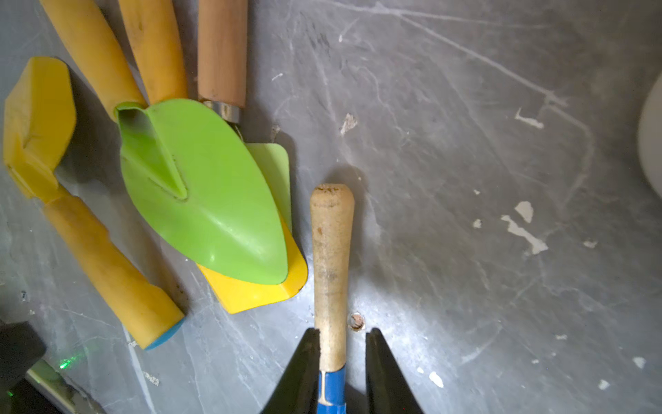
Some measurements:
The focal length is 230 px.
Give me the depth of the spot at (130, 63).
Roughly 15.2 centimetres
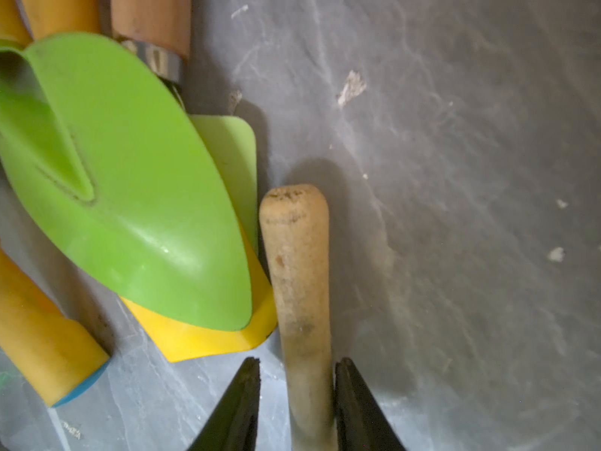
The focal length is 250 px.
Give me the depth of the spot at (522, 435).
Roughly 9.2 centimetres
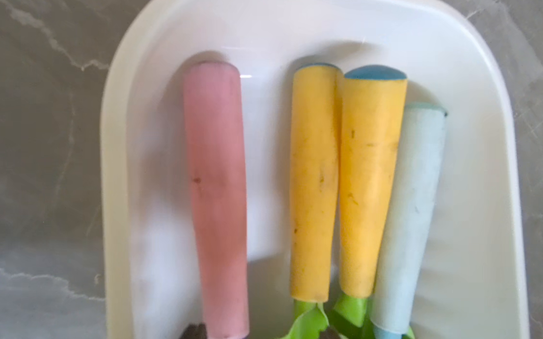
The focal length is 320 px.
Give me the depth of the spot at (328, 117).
Roughly 14.7 centimetres
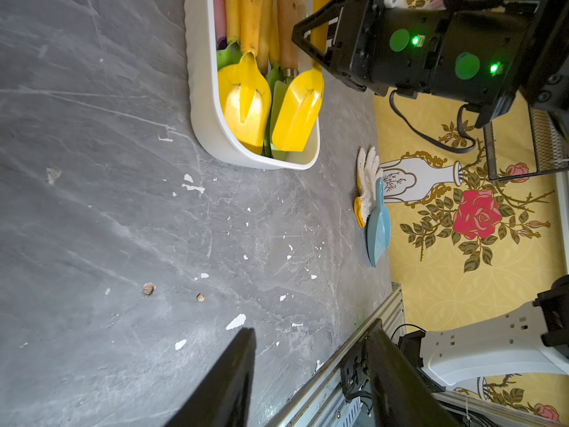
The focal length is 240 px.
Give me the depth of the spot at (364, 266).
Roughly 55.4 centimetres
